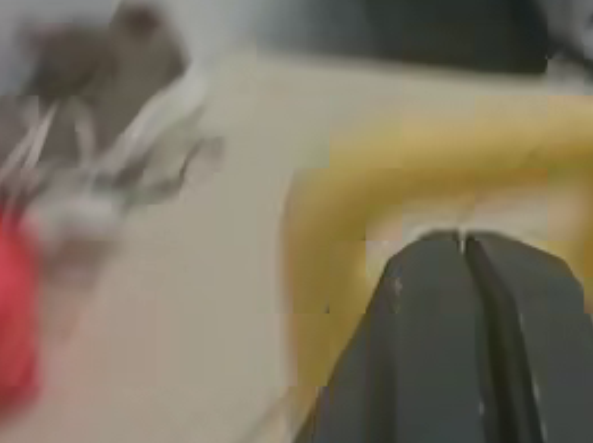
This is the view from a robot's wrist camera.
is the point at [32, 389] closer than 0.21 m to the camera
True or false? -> False.
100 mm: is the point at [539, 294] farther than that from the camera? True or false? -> False.
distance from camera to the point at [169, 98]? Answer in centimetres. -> Approximately 68.6 cm.
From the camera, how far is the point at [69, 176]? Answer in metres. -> Around 0.654 m.
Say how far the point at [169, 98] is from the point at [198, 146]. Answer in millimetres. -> I get 42 mm.
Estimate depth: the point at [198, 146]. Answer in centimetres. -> Roughly 69.6 cm from the viewpoint.
